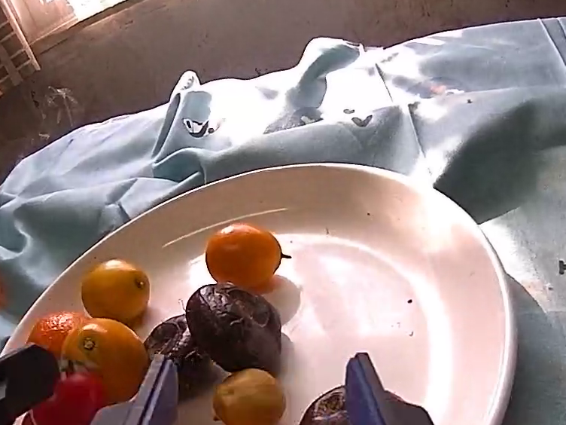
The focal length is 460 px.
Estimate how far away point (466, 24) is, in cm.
81.7
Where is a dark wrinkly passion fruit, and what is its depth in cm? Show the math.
Location: (234, 323)
Opposite edges: (188, 326), (280, 330)
Apparent size = √((280 − 188)² + (330 − 326)²) = 92 px
True size ≈ 3.9 cm
Depth = focal length × true size ÷ apparent size = 460 × 3.9 ÷ 92 = 19.5 cm
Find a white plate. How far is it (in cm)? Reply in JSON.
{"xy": [389, 272], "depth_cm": 22.3}
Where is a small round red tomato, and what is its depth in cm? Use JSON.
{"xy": [63, 418], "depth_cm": 16.5}
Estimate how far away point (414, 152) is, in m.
0.263
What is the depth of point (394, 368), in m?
0.181
